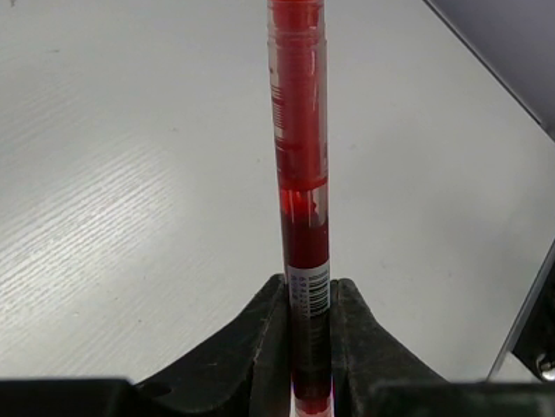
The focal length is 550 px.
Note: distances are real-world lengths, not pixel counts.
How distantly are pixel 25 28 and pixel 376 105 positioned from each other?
33.1 centimetres

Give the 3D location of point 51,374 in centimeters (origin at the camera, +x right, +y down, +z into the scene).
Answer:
(-13.8, 10.2, 34.6)

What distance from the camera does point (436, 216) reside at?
1.803 ft

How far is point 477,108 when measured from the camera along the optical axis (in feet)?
2.17

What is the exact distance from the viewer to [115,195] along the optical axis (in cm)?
41.7

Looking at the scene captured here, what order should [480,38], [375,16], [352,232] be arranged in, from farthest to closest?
[480,38] → [375,16] → [352,232]

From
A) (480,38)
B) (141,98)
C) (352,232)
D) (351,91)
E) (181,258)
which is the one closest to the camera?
(181,258)

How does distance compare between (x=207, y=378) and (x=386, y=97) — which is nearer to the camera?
(x=207, y=378)

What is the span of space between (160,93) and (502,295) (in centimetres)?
38.3

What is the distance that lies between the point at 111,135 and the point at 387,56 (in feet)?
1.12

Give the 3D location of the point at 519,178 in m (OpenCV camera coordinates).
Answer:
(0.292, -0.037, 0.636)

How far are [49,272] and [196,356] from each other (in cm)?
31.3

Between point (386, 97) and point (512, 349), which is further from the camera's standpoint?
point (386, 97)

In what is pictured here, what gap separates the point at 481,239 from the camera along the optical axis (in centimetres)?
56.1

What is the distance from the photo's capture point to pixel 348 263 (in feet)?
1.56

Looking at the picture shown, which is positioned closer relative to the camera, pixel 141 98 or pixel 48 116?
pixel 48 116

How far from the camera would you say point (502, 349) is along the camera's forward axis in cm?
50.7

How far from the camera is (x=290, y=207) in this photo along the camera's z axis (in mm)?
106

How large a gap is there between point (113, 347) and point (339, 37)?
409 millimetres

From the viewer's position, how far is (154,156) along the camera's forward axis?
17.52 inches

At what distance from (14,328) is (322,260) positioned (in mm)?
299

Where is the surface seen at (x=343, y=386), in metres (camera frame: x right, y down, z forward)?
(0.009, 0.025, 0.076)

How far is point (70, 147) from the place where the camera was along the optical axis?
419 mm
